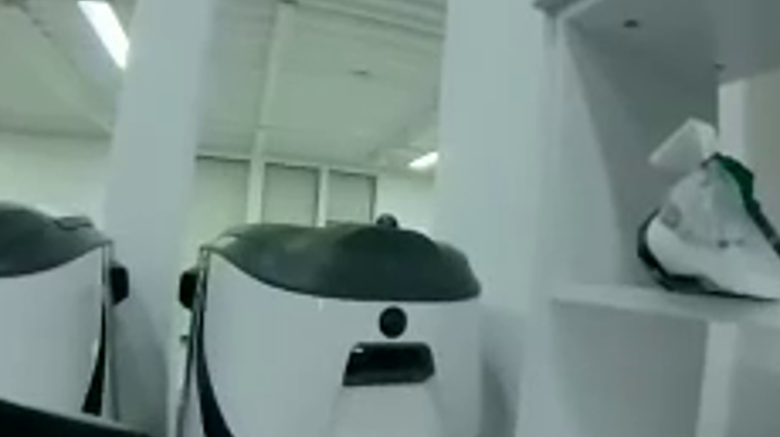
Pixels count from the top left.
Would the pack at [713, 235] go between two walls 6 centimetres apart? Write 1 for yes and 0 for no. 0
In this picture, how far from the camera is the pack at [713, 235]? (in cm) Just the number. 26
